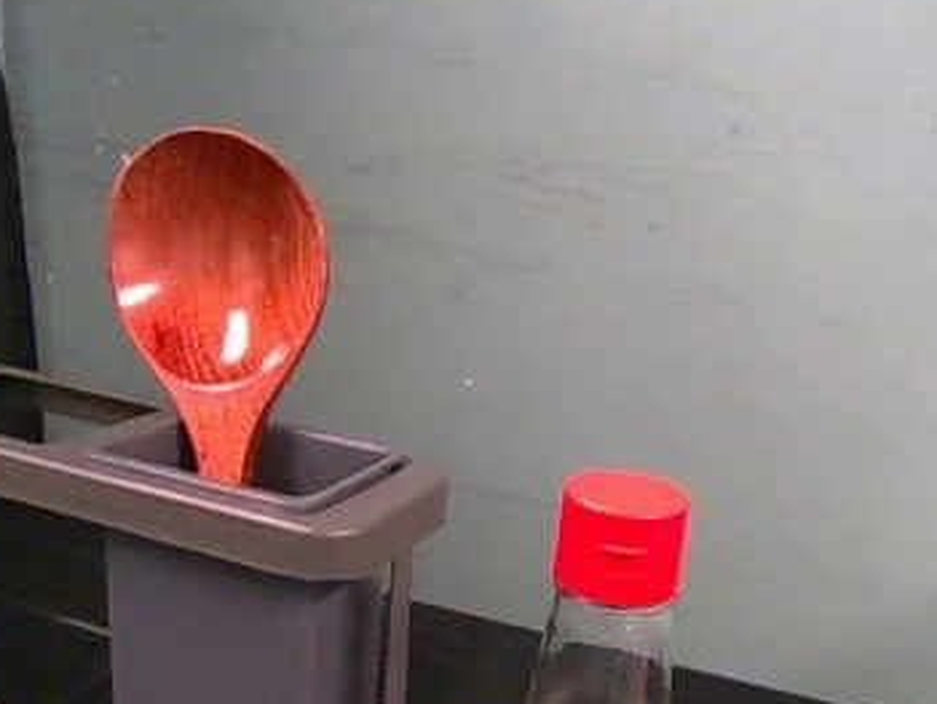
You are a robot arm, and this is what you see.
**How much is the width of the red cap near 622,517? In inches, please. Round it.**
~1 inch.

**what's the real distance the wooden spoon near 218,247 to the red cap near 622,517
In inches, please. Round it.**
~5 inches.

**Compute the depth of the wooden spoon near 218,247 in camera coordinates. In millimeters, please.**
~280 millimeters.

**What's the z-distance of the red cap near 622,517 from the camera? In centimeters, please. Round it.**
~23 centimeters.

